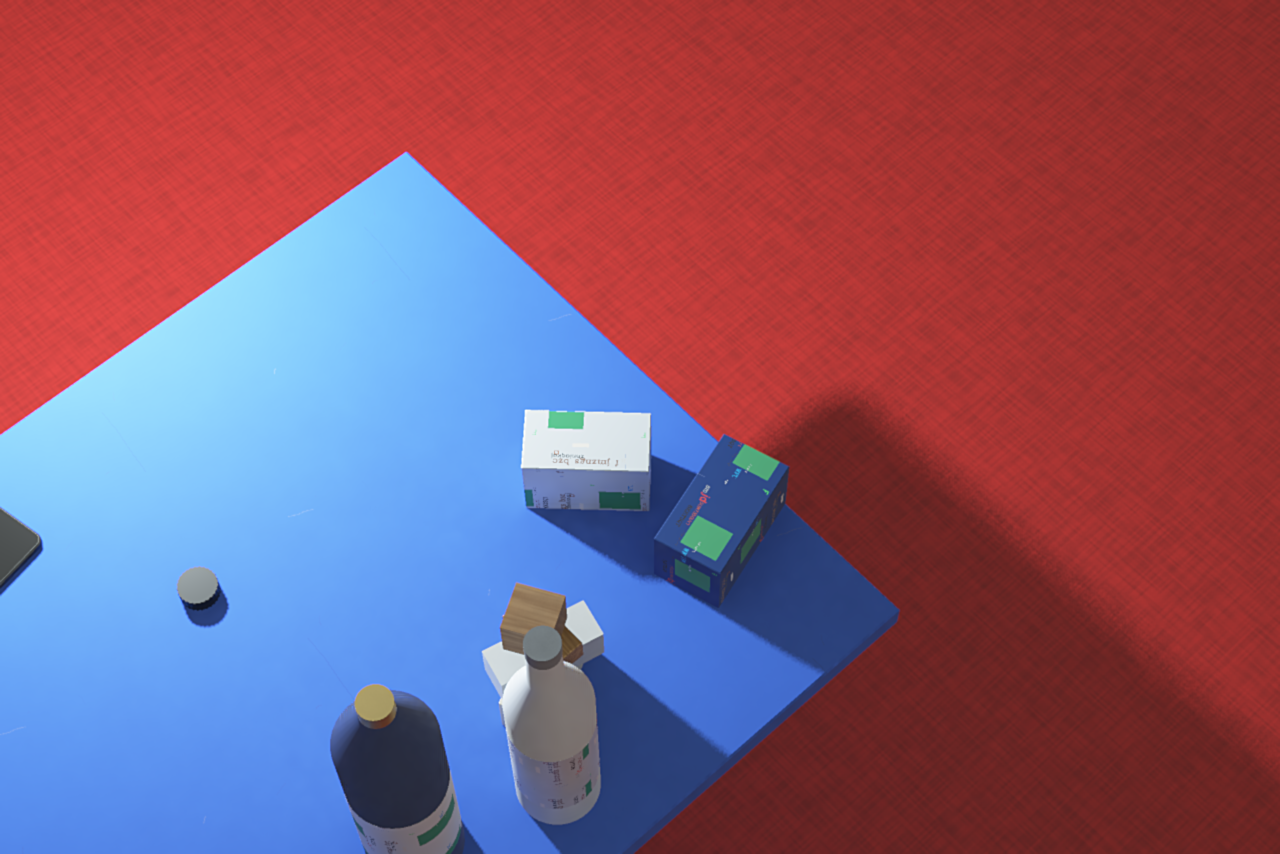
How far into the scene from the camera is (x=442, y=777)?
1708 millimetres

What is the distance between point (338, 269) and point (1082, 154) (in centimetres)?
127.4

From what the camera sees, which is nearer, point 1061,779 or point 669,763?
point 669,763

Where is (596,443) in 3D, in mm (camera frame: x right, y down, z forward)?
(-41, 15, 1991)

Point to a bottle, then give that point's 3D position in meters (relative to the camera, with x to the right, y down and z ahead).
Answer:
[552,732], at (-0.070, 0.246, 1.718)

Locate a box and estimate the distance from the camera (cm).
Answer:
(720, 520), 195.5 cm

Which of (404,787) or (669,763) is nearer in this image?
(404,787)

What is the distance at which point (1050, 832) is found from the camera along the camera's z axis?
252.0 cm

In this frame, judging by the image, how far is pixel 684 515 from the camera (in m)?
1.96

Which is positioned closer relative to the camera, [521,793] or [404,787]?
[404,787]

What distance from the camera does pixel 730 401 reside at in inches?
111.12

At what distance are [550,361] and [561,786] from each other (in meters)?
0.49

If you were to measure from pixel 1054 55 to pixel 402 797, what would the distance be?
1845mm

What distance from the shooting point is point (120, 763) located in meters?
1.92

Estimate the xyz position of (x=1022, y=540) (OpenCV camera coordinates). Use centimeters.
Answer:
(48.6, 14.4, 271.5)

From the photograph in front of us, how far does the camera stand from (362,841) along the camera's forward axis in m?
1.81

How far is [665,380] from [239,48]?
0.85 meters

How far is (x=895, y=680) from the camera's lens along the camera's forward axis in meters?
2.62

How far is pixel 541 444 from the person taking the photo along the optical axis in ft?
6.53
